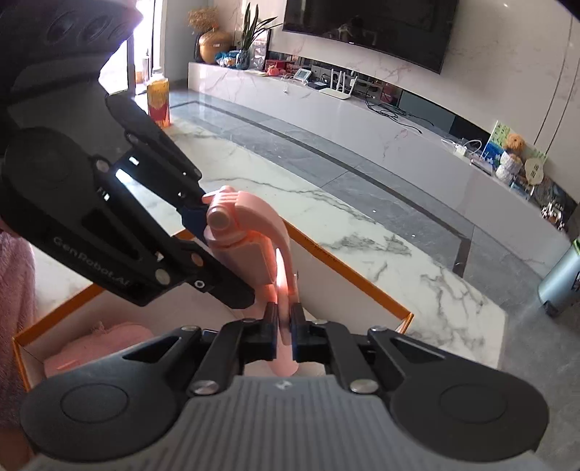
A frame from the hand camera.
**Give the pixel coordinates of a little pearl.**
I can't spot any little pearl.

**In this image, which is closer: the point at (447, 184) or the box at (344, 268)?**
The box at (344, 268) sits closer.

